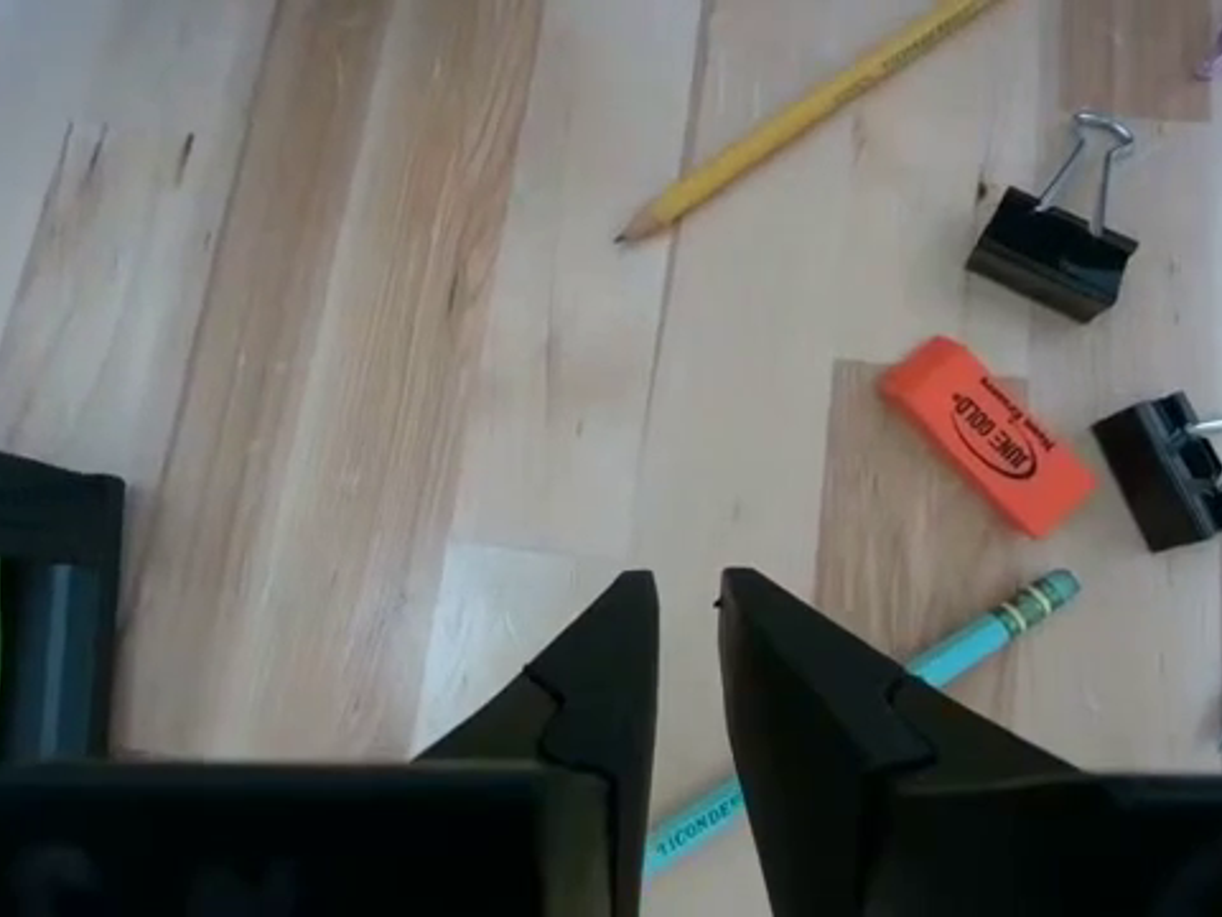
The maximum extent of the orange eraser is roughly 4.9 centimeters.
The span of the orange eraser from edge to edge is 2.0 centimeters.
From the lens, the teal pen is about 18.0 centimeters away.
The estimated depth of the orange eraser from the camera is 18.6 centimeters.
